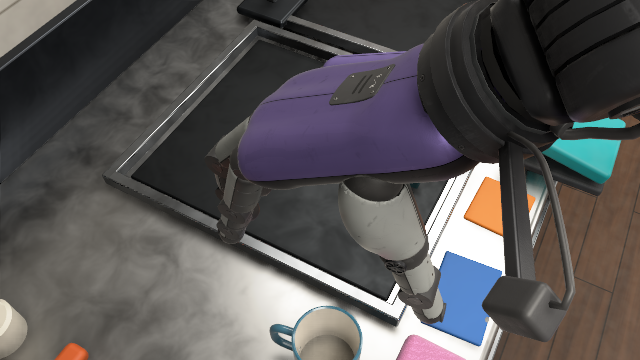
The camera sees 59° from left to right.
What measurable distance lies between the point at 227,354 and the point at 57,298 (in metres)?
0.277

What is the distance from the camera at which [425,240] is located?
41.3 cm

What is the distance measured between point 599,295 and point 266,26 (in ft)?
4.657

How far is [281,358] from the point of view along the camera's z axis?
0.783 m

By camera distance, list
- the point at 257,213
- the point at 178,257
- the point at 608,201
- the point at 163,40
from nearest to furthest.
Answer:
1. the point at 257,213
2. the point at 178,257
3. the point at 163,40
4. the point at 608,201

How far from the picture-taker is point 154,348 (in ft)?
2.603

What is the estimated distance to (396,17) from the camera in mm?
1234

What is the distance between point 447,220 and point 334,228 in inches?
7.10

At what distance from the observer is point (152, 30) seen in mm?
1168

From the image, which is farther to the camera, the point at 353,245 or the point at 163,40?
the point at 163,40

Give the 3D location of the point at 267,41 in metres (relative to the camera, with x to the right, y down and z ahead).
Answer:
(-0.112, -0.295, 1.196)

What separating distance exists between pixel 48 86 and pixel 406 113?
855 mm

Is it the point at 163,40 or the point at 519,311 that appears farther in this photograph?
the point at 163,40

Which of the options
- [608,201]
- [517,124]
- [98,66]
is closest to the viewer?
[517,124]

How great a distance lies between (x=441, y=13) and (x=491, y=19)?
1.019 m

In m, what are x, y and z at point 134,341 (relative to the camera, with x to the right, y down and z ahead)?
(-0.264, 0.230, 0.800)

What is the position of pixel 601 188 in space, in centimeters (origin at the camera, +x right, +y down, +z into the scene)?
(46.9, 1.4, 93.4)

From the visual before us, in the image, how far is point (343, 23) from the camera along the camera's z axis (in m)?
1.223

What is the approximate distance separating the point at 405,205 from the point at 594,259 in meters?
1.818

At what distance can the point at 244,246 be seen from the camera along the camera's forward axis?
868mm

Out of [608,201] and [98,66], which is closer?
[98,66]

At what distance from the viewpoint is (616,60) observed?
0.220 m

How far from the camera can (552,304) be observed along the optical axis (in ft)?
0.687
